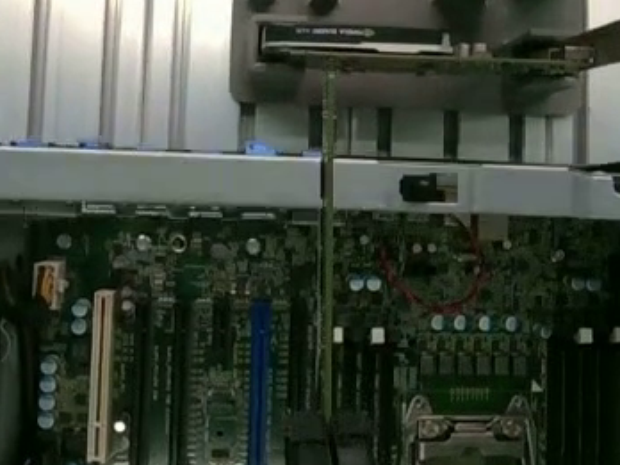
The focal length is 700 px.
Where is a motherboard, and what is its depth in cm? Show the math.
Pixel: (189, 334)
Endpoints: (37, 372), (546, 362)
Apparent span = sqrt((546 - 37)^2 + (372 - 362)^2) = 509 px
True span ≈ 27.4 cm
Distance from the camera = focal length * true span / apparent span = 700 * 27.4 / 509 = 37.7 cm
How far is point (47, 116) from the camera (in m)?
0.391
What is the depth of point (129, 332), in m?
0.372
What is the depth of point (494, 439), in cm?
37.9
